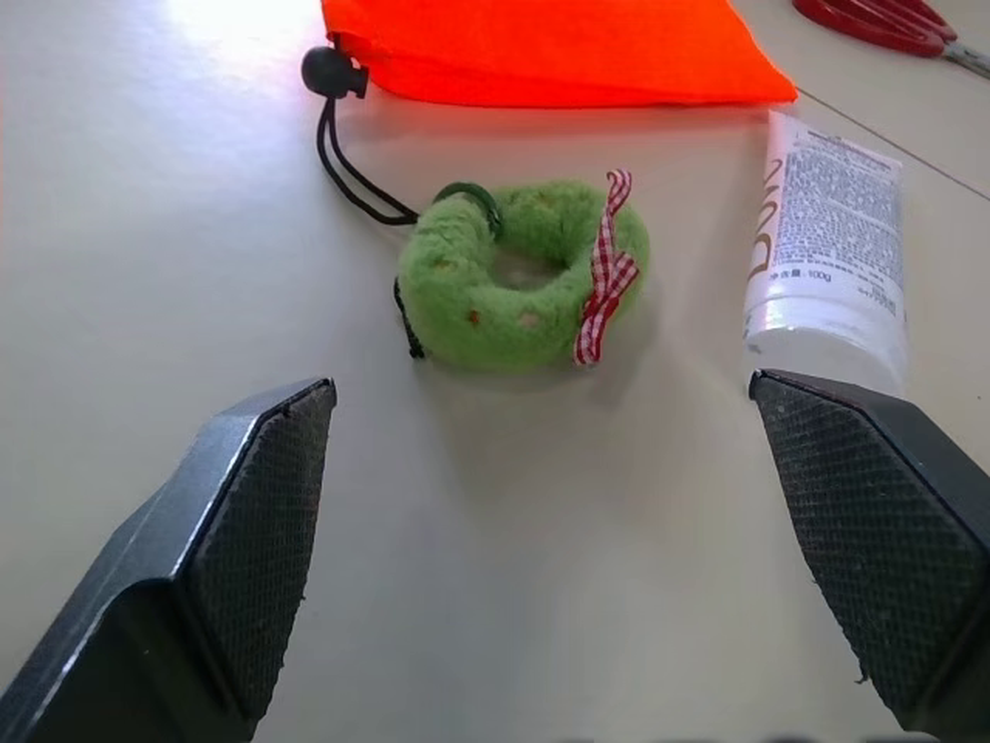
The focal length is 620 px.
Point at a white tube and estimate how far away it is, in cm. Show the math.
Position in the image: (820, 245)
Edge pixels: (753, 243), (902, 264)
Span in the image = √((902 - 753)² + (264 - 243)²) = 150 px
True span ≈ 4.2 cm
Depth = focal length · true span / span in the image = 620 · 4.2 / 150 = 17.4 cm
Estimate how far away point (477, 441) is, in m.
0.14
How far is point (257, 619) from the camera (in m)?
0.07
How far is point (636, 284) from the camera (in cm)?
16.0
